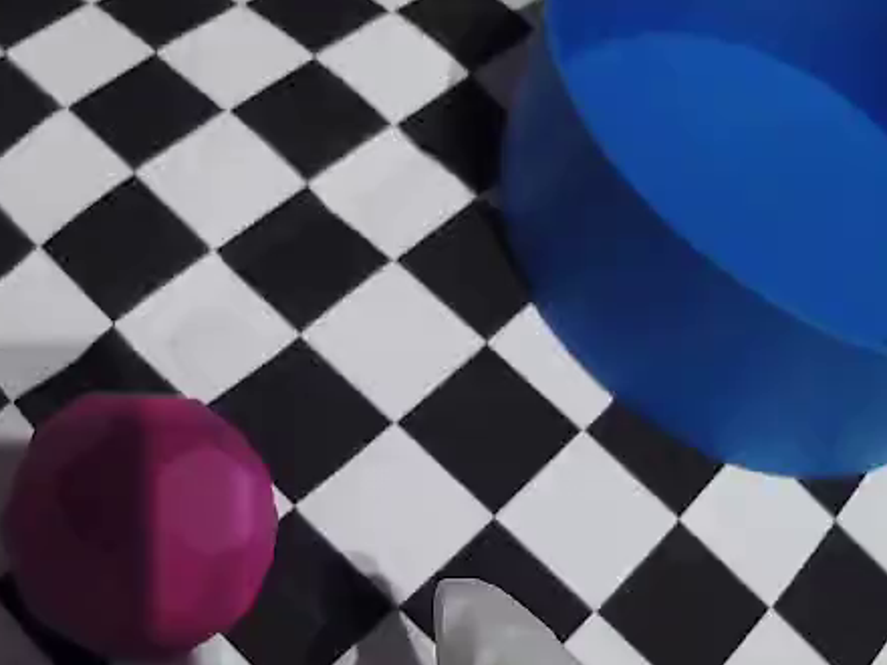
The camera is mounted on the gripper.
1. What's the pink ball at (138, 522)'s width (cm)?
Close to 3cm.
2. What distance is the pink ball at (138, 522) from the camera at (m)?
About 0.12m from the camera.
